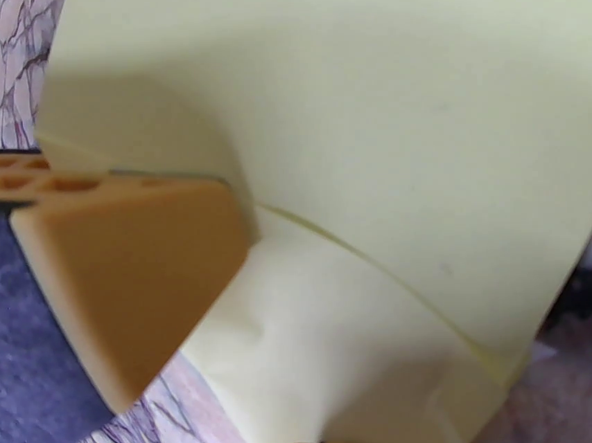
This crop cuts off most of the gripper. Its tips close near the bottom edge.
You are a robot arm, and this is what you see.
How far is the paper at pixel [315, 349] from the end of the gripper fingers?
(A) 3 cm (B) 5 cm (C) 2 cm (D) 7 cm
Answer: C
